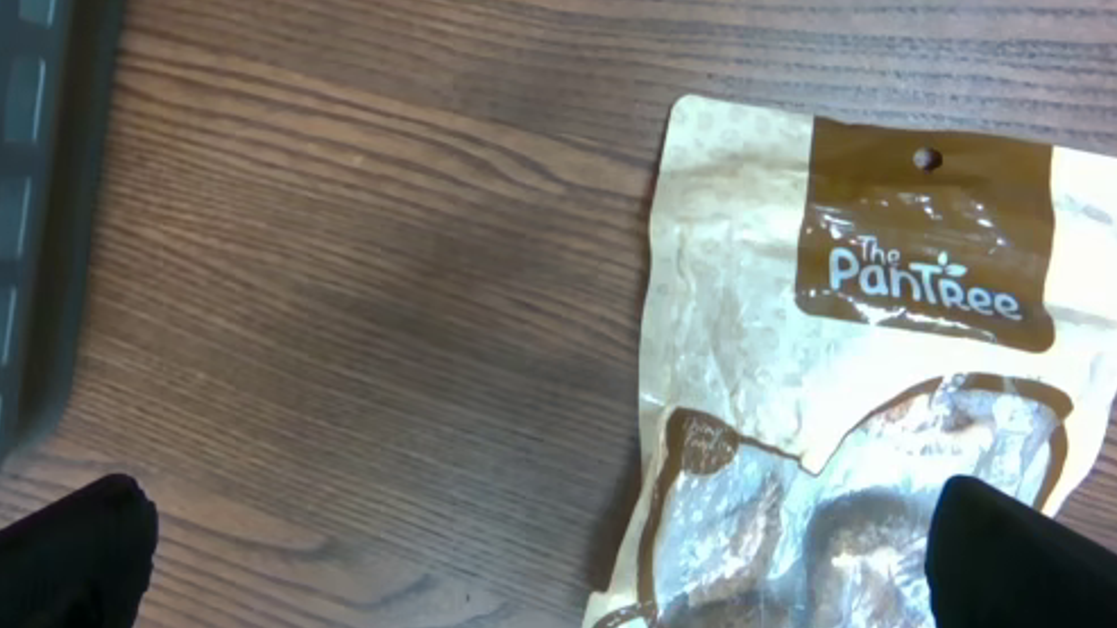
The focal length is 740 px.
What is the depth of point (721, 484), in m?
0.230
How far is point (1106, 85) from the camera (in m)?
0.216
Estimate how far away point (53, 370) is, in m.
0.272
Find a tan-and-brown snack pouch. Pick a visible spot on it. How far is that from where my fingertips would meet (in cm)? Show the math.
Where the fingertips would meet: at (521, 519), depth ≈ 9.5 cm
Tan-and-brown snack pouch: at (921, 289), depth ≈ 20.8 cm
Ahead = object depth − fingertip depth = 20.8 − 9.5 = 11.3 cm
Right of the fingertips ≈ 11.2 cm
Down from the fingertips ≈ -2.5 cm
Distance = √(ahead² + right² + down²) = √(11.3² + 11.2² + (-2.5)²) = 16.1 cm
